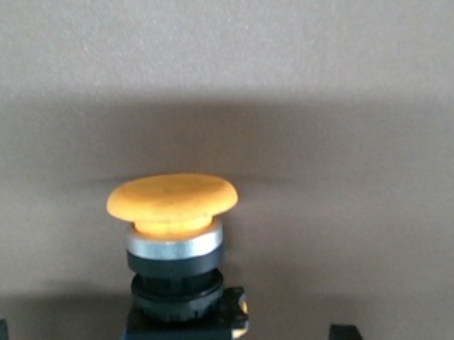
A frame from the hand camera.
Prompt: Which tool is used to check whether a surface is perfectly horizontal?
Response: A spirit level

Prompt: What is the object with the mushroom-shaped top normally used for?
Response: Being pressed to operate equipment

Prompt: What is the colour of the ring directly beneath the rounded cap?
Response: The ring is silver.

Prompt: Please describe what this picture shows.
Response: The picture shows a mushroom-shaped push button with a yellow-orange cap, a silver collar and a black base, set against a plain greyish-brown surface.

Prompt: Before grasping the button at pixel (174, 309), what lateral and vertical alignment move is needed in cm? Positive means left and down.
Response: (-0.1, -1.2)

